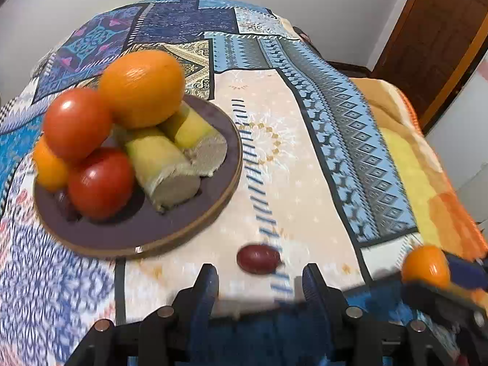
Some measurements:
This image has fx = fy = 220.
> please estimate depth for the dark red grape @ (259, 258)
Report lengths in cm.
13.5 cm.
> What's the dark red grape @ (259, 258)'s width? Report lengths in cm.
2.8 cm.
